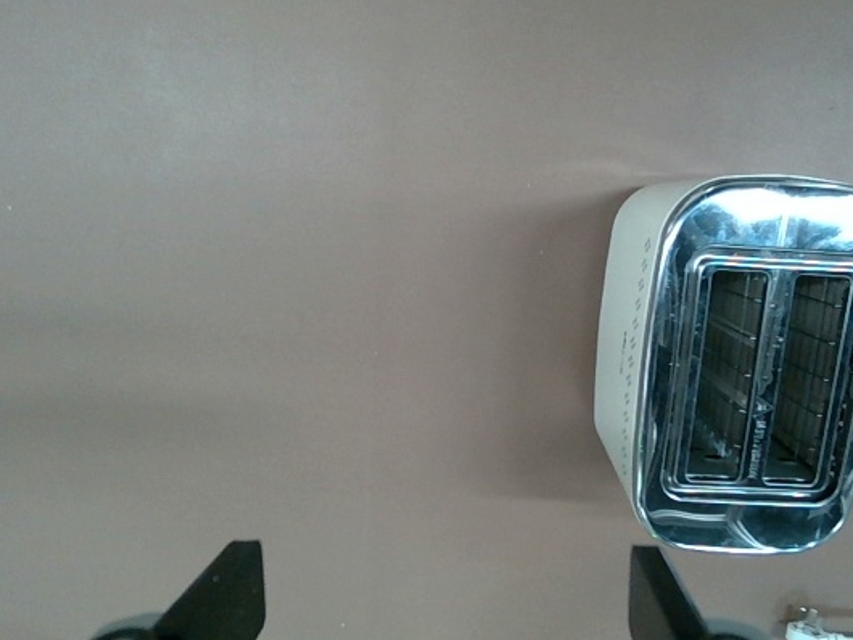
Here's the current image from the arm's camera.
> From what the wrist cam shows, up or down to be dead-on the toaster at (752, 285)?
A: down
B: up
B
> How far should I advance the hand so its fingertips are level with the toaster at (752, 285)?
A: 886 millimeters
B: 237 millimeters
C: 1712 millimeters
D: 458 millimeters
B
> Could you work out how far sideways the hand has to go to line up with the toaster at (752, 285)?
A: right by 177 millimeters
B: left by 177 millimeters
A
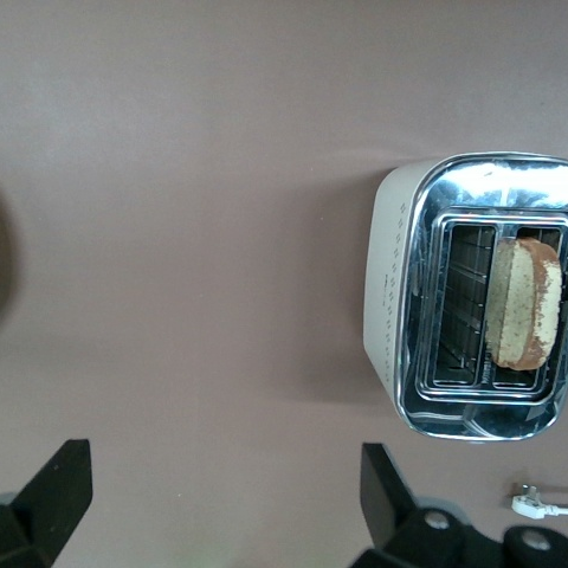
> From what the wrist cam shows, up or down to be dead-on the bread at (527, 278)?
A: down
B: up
B
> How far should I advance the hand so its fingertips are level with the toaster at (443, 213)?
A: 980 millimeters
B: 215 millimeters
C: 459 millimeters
B
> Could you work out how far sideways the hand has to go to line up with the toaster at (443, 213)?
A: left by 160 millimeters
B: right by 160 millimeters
B
